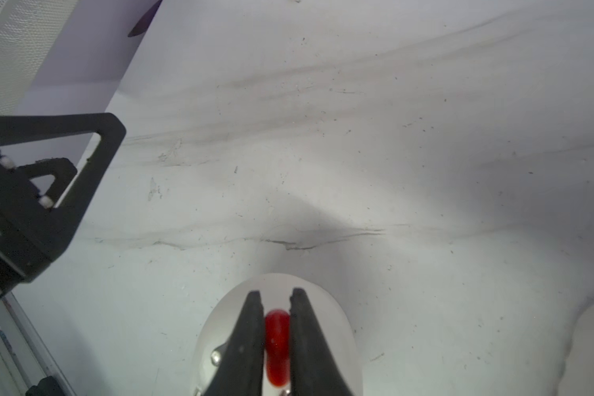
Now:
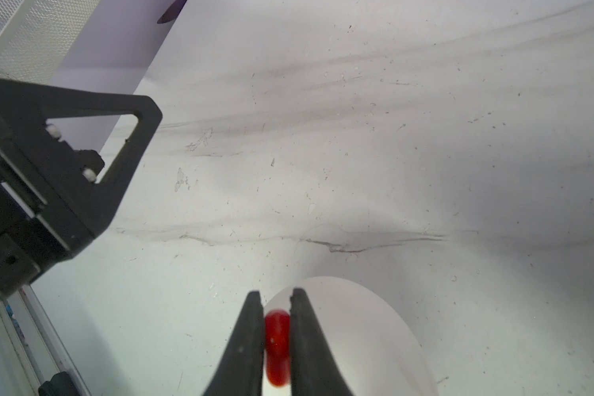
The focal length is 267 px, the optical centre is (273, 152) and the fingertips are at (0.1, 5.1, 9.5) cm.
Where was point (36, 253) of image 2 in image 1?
out of view
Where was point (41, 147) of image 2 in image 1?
out of view
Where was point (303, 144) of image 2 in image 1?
[262, 152]
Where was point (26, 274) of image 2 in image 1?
out of view
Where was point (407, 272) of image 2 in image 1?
[351, 264]
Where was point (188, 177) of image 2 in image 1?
[160, 187]
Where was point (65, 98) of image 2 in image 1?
[19, 126]
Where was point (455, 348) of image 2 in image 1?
[389, 328]
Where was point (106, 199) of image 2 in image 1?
[63, 223]
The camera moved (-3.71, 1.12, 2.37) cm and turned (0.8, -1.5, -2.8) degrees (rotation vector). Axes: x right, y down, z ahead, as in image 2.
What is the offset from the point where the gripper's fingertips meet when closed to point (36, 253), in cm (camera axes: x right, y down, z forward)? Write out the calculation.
In image 1: out of view, so can't triangulate
Estimated depth ≈ 10.5 cm
Right of the camera ≈ -9.4 cm
Down from the camera ≈ 3.7 cm
Offset = (right, down, depth) - fingertips = (-9.4, 3.7, 10.5) - (0.1, 5.1, 9.5) = (-9.5, -1.4, 1.0) cm
Between the fingers? no
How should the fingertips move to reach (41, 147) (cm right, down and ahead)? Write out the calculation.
In image 1: out of view, so can't triangulate
Estimated depth ≈ 10.1 cm
Right of the camera = (x - centre x) × depth / focal length = (41 - 273) × 10.1 / 267 = -8.8 cm
Down from the camera = (y - centre y) × depth / focal length = (147 - 152) × 10.1 / 267 = -0.2 cm
Offset = (right, down, depth) - fingertips = (-8.8, -0.2, 10.1) - (0.1, 5.1, 9.5) = (-8.9, -5.3, 0.6) cm
Between the fingers? no
